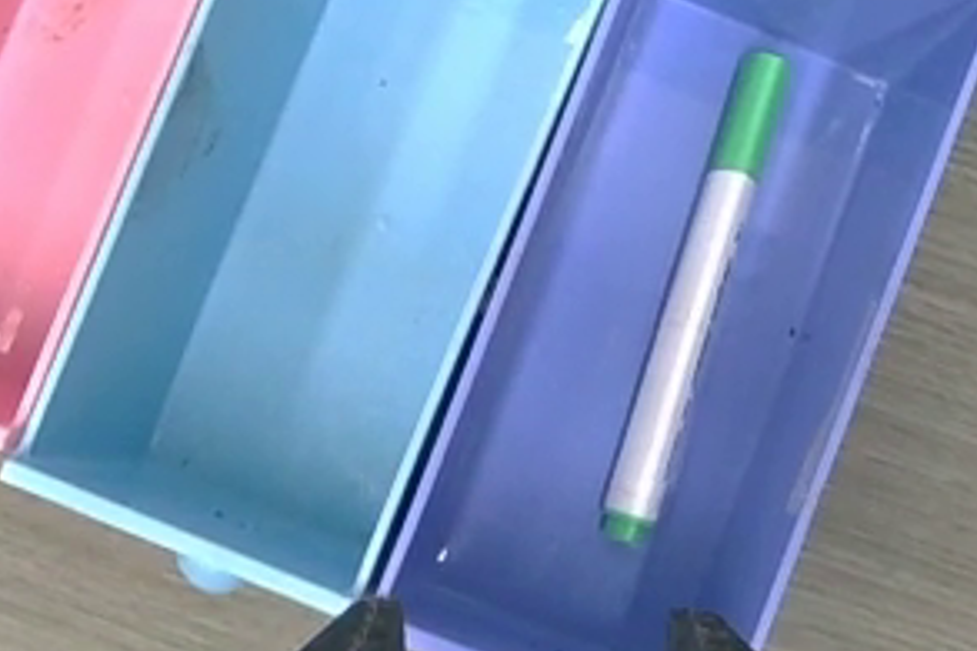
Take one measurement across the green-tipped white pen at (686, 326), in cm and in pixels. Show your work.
Physical size ≈ 12.2 cm
Endpoints: (620, 542), (770, 53)
Size in pixels = √((770 - 620)² + (542 - 53)²) = 511 px
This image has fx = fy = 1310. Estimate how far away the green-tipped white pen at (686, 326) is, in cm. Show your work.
Distance = focal length × physical size / size in pixels = 1310 × 12.2 / 511 = 31.3 cm
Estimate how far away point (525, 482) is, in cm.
32.4
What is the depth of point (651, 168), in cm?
32.5
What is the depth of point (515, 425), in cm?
32.5
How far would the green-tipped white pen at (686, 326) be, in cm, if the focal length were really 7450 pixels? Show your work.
Distance = focal length × physical size / size in pixels = 7450 × 12.2 / 511 = 177.9 cm
